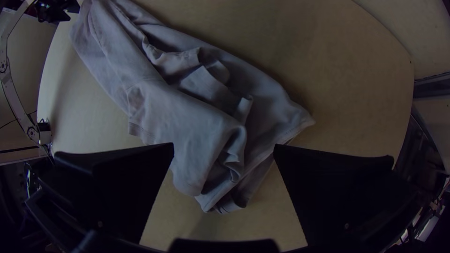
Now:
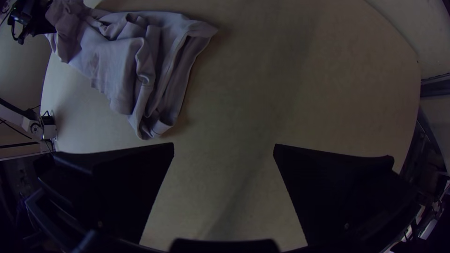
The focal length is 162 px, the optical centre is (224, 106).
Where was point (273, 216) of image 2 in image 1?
[247, 222]
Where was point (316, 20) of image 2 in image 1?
[291, 24]
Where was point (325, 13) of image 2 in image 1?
[302, 16]
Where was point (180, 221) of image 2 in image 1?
[162, 223]
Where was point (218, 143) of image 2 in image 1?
hidden
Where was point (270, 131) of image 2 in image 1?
hidden
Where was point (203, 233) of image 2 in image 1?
[183, 235]
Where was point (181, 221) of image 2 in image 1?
[163, 223]
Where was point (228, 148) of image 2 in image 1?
hidden
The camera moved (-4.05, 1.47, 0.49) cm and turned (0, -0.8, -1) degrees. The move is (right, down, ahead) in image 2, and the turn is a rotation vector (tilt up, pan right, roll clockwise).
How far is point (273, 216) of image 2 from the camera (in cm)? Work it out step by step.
Match in image 1: (247, 222)
Lens distortion: too large to triangulate
Depth ≈ 20.4 cm
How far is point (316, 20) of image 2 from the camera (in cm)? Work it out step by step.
Match in image 1: (291, 24)
Lens distortion: too large to triangulate
Depth ≈ 19.6 cm
